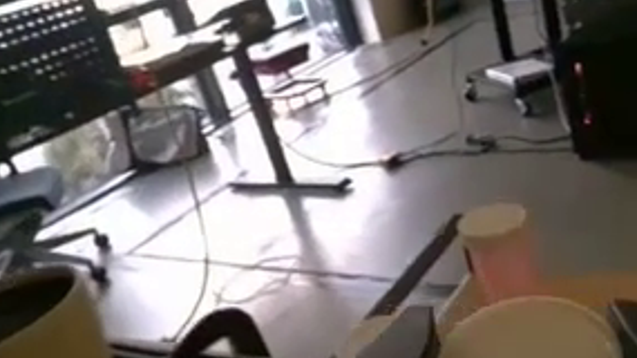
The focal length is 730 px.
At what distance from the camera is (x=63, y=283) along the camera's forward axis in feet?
1.86

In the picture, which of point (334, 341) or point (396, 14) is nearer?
point (334, 341)

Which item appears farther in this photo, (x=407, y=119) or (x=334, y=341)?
(x=407, y=119)

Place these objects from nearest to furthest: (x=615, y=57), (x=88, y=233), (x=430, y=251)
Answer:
(x=430, y=251) → (x=615, y=57) → (x=88, y=233)

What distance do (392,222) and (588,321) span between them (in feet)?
8.90

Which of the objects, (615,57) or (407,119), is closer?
(615,57)

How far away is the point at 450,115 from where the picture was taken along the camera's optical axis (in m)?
3.67

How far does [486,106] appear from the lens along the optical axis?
3622mm

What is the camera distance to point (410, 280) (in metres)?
0.31

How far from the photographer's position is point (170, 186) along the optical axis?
157.10 inches

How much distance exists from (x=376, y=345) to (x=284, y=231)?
2963 mm

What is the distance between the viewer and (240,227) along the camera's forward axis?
10.628ft

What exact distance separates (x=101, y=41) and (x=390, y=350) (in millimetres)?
2465

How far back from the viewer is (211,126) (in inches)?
177.11

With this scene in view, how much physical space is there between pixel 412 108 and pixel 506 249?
12.201 feet

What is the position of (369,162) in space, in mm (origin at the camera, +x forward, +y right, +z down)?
(3425, 252, -77)

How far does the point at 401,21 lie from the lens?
5562 mm

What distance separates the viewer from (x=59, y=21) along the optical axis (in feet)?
7.59

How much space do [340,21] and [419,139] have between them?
2.23m

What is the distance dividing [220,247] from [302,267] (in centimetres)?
52.7

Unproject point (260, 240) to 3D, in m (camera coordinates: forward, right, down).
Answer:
(3.026, -0.220, 0.252)

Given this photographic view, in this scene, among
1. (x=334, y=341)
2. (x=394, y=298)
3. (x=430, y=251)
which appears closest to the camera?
(x=394, y=298)

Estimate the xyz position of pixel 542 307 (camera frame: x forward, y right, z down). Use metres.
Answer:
(0.098, 0.032, 0.018)
